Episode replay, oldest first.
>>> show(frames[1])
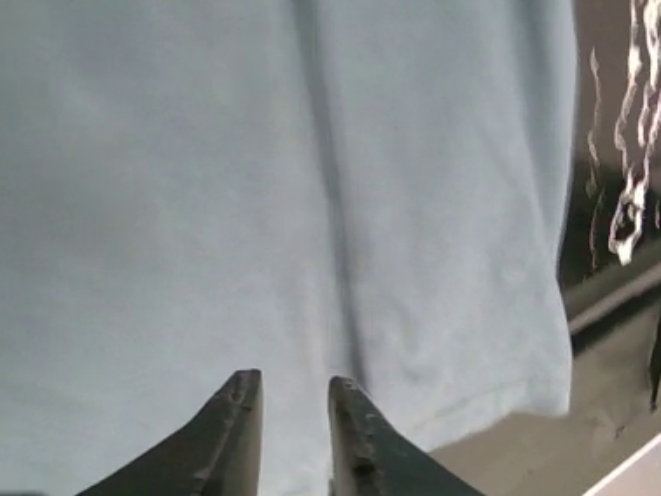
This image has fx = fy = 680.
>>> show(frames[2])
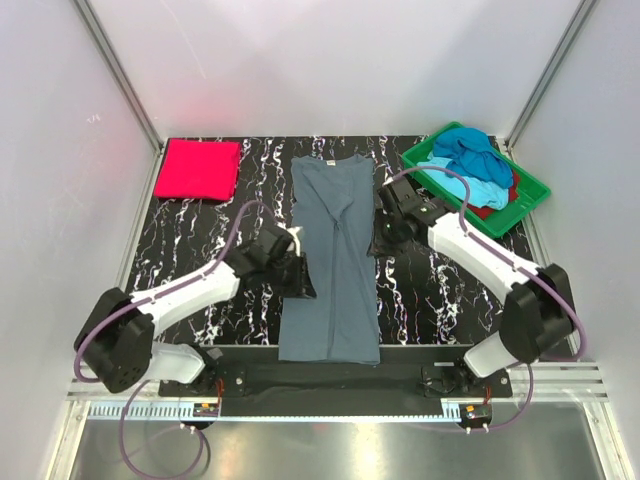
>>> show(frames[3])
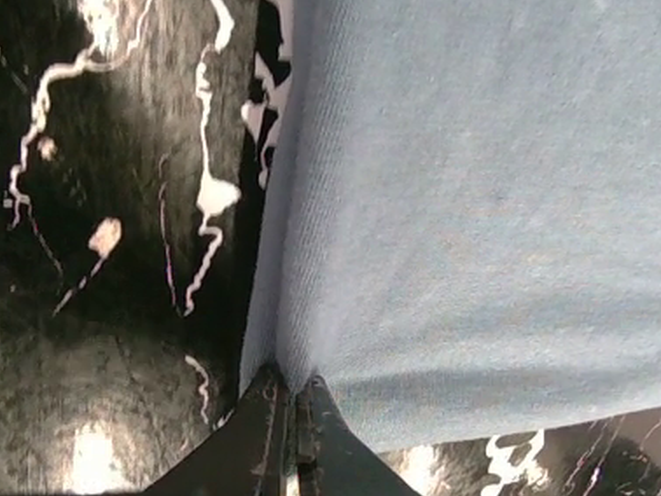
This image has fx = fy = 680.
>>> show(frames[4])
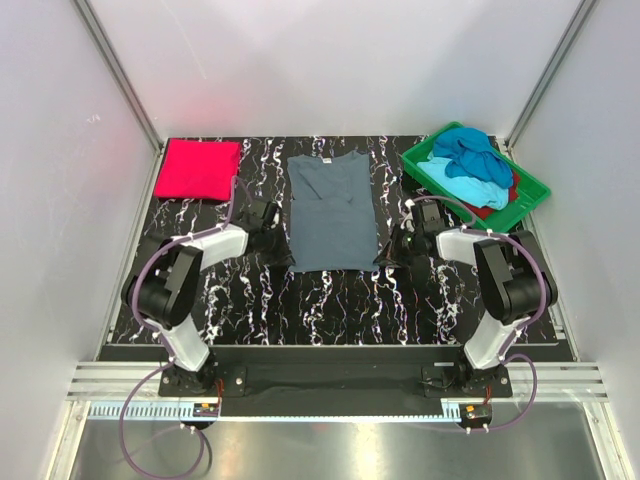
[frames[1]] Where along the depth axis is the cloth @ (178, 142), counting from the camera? 18.8 cm
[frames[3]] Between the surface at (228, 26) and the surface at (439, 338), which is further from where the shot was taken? The surface at (439, 338)
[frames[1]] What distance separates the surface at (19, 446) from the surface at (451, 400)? 18.5 cm
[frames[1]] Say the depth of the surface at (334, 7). 20.2 cm
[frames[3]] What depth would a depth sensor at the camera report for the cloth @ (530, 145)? 14.9 cm
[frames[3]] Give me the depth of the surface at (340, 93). 12.3 cm
